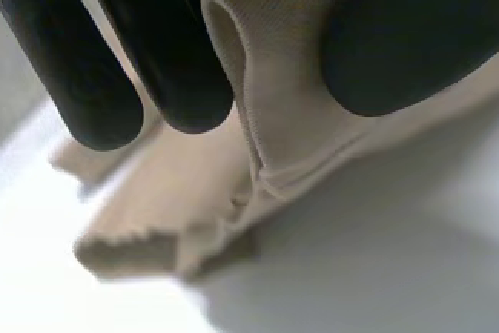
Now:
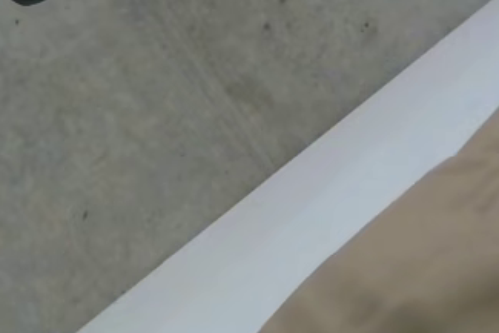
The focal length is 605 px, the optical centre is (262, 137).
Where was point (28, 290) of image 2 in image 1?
out of view
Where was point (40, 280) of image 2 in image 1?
out of view
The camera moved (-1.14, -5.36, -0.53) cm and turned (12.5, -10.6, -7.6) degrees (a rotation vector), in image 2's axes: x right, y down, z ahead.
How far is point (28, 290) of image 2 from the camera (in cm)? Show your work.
Match in image 1: out of view, so can't triangulate
Estimated depth ~ 67.3 cm
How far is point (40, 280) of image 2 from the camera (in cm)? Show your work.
Match in image 1: out of view, so can't triangulate
Estimated depth ~ 67.6 cm
